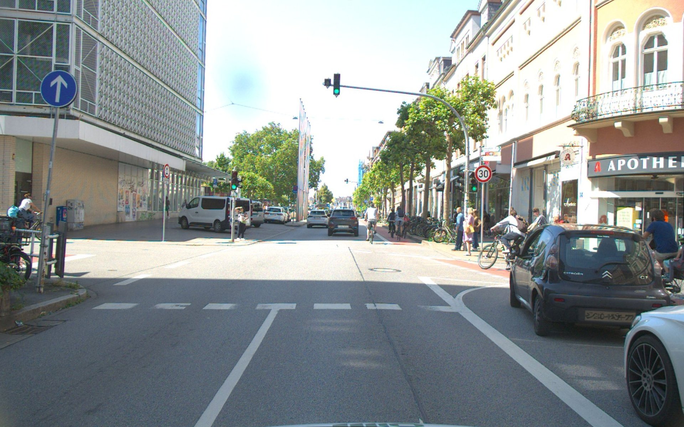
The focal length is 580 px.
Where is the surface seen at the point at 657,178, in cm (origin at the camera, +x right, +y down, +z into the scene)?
(1308, -128, 2429)

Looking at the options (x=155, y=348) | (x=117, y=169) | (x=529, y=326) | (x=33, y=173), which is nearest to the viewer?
(x=155, y=348)

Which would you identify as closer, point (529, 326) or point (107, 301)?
point (529, 326)

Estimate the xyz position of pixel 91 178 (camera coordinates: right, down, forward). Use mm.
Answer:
(-14086, -1639, 31576)

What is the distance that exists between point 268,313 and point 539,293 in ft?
12.9

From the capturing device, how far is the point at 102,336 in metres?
7.09

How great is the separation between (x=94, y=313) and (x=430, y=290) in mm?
6102

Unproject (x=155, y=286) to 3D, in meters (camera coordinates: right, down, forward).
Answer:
(-3.78, 1.43, 11.32)

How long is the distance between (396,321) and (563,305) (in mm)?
2226

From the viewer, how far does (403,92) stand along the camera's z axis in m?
23.8

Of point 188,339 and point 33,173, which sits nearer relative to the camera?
point 188,339

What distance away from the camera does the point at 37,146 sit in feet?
87.0

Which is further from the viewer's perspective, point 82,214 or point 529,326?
point 82,214

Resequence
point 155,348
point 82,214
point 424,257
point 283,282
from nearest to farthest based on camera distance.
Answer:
point 155,348 → point 283,282 → point 424,257 → point 82,214

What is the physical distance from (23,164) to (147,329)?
22059 mm

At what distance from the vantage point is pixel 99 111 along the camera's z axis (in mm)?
30135

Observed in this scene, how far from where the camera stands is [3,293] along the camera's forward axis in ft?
23.1

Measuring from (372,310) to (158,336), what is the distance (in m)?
3.24

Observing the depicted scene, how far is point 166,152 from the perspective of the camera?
3634 cm

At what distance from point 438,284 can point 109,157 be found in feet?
89.8

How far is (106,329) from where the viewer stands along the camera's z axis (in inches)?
297

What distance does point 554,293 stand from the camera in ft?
23.8

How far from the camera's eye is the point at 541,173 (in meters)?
31.2
